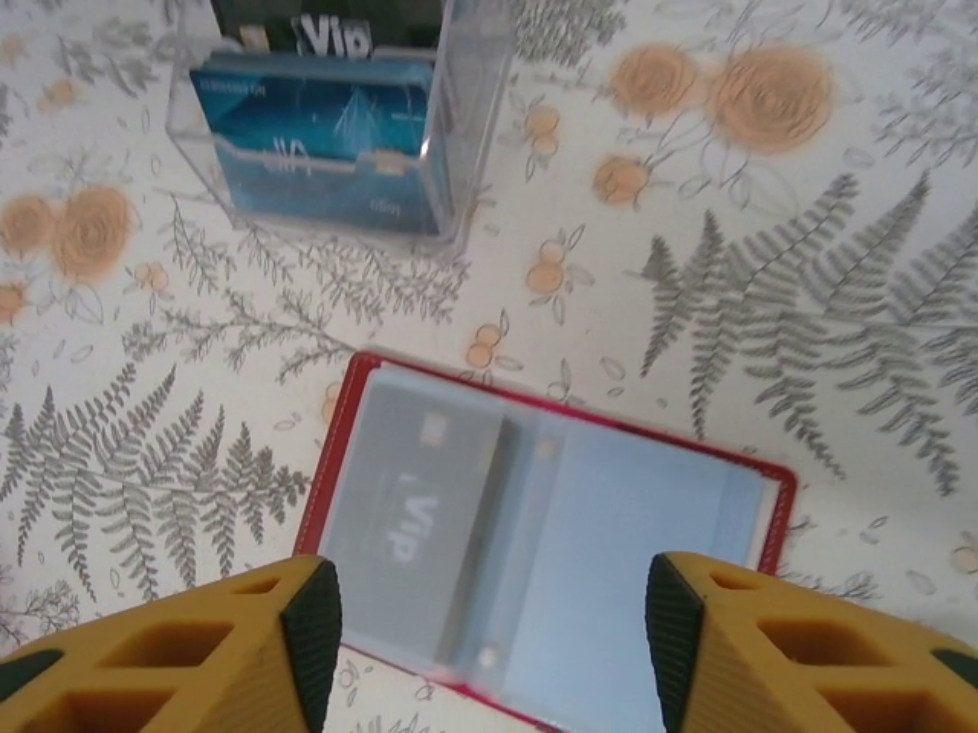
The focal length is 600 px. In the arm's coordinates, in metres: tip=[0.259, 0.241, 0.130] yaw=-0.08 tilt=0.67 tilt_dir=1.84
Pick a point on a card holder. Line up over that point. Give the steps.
Card holder: at (552, 535)
Spot straight below the gripper: (582, 520)
Gap right in the image ≈ -0.010 m
Gap up in the image ≈ -0.005 m
Image right, in the arm's axes = (cos(yaw), sin(yaw)) = (cos(-0.08), sin(-0.08)) = (0.997, -0.080)
Image up, in the arm's axes = (-sin(yaw), cos(yaw)) = (0.080, 0.997)
Move = gap right · image right + gap up · image up = -0.010 · (0.997, -0.080) + (-0.005) · (0.080, 0.997) = (-0.010, -0.004) m
Goal = tip + move = (0.259, 0.241) + (-0.010, -0.004) = (0.249, 0.237) m
Distance to move = √((-0.010)² + (-0.004)²) = 0.011 m
Already lined up (within 0.02 m)? 0.011 < 0.02, so yes
